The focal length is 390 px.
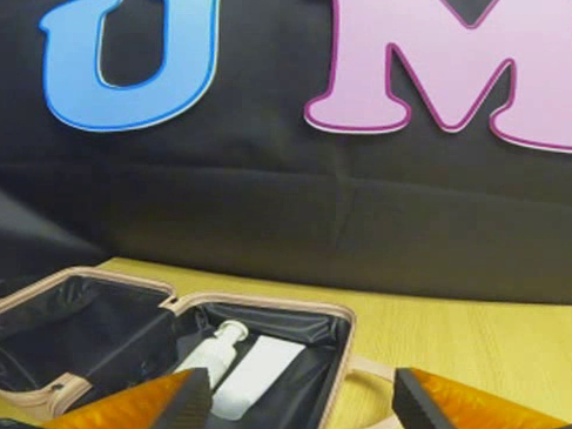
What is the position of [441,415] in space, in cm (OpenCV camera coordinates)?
(4.9, 7.2, 9.5)

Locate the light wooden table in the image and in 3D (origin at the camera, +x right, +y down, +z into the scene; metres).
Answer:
(545, 361), at (0.336, 0.210, 0.360)

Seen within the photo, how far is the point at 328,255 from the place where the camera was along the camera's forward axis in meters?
0.534

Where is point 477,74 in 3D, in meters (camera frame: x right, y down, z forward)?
(0.219, -0.189, 0.365)

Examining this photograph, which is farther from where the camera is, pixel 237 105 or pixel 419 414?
pixel 237 105

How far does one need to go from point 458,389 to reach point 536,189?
397 mm

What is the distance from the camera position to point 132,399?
110mm

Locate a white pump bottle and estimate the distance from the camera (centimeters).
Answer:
[214,349], 40.8 centimeters

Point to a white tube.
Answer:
(258, 375)

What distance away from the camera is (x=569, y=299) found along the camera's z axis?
0.463 meters

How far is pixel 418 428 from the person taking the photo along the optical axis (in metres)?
0.103

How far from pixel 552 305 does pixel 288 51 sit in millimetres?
590

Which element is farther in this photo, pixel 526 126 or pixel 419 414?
pixel 526 126

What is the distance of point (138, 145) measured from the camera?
500 millimetres

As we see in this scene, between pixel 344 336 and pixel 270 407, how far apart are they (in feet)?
0.406

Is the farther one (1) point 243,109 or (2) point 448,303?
(2) point 448,303

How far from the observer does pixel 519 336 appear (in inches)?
16.57

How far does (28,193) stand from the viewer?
0.559 m

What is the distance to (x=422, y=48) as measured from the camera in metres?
0.374

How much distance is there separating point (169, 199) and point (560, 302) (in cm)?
65.4
